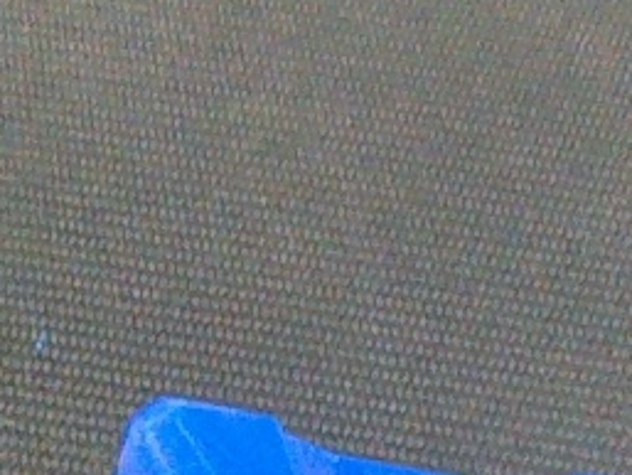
**Question:** When you look at this picture and think about how far things are from the camera, which would you say is nearer, pixel (463,38) or pixel (170,392)?
**Answer:** pixel (170,392)

**Question:** When you look at this picture and think about how far things are from the camera, which would you say is nearer, pixel (468,409) or pixel (547,35)?
**Answer:** pixel (468,409)

**Question:** How far into the scene is pixel (569,180), counting from the camera?
**Answer:** roughly 6.7 in

**Question:** What's the camera's distance to pixel (461,350)?
**Answer:** roughly 6.3 in

**Question:** Is distance camera to pixel (62,57) smaller than 20 in? Write 1 for yes and 0 for no.
**Answer:** 1

**Question:** How distant is pixel (468,409) from pixel (62,57)?
**Answer:** roughly 3.6 in

**Question:** Quick check: how far is pixel (170,392) from pixel (463,38)?
**Answer:** roughly 3.3 in

